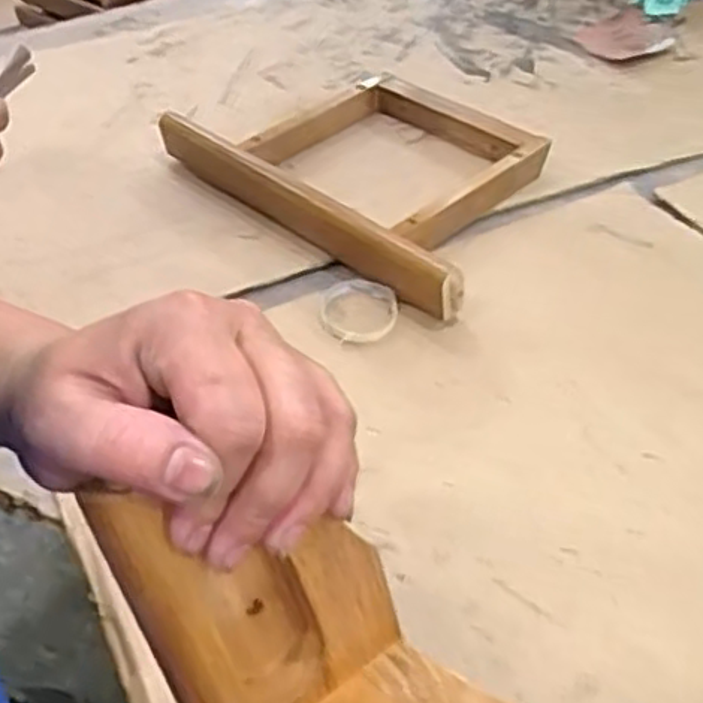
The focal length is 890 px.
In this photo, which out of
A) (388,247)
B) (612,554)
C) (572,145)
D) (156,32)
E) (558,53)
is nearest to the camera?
(612,554)

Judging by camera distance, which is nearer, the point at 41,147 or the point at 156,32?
the point at 41,147

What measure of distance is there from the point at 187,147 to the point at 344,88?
30.6cm

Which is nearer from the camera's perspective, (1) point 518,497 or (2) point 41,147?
(1) point 518,497

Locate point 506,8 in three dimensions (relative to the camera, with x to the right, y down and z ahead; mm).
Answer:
(267, -593, 1503)

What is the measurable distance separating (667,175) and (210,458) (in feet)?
3.298

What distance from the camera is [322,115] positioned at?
1267mm

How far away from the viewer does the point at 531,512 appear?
2.508 ft

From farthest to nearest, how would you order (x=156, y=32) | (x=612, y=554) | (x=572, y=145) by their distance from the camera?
(x=156, y=32) > (x=572, y=145) > (x=612, y=554)

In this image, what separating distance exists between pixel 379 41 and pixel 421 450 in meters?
0.874

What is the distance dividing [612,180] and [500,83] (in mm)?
317

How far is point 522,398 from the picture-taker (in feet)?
2.803

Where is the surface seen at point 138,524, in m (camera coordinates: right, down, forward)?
(-0.061, 0.049, 0.258)

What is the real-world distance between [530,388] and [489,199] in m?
0.294

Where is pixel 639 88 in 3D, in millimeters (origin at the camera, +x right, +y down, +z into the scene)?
(412, -377, 1261)

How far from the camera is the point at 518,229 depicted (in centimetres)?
104.7

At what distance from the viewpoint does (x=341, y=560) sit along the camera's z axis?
0.294m

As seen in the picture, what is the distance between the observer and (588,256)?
1004mm

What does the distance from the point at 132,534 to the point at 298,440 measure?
2.19 inches

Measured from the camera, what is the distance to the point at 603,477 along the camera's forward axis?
2.589ft

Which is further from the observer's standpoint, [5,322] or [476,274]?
[476,274]

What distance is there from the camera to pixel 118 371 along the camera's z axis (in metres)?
0.261

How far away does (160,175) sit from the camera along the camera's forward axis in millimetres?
1173
